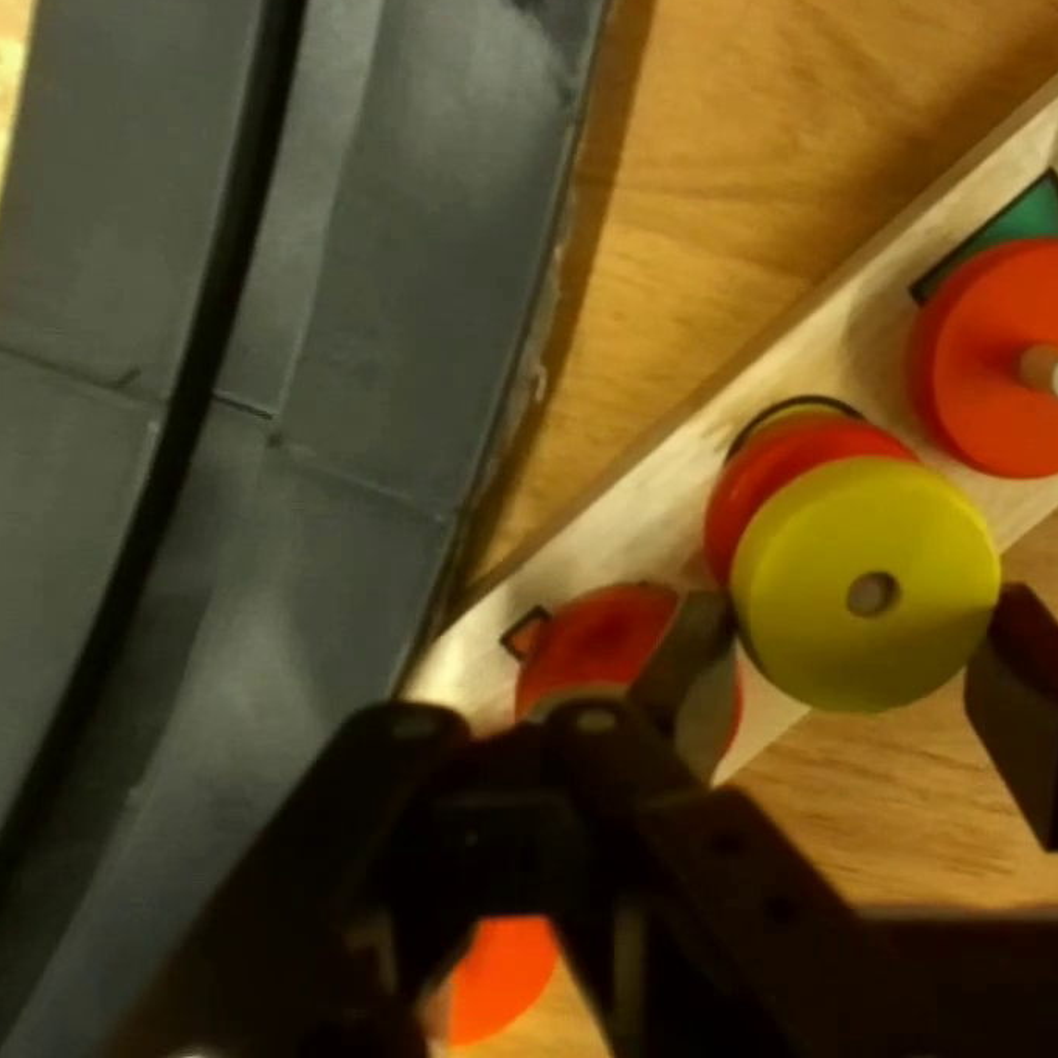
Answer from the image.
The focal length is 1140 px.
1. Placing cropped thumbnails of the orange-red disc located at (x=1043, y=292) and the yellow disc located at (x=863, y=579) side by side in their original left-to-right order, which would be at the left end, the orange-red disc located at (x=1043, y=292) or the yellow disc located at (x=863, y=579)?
the yellow disc
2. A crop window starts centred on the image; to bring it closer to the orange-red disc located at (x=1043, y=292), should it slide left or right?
right
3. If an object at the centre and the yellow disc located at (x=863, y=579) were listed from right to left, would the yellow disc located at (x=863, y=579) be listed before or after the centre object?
before
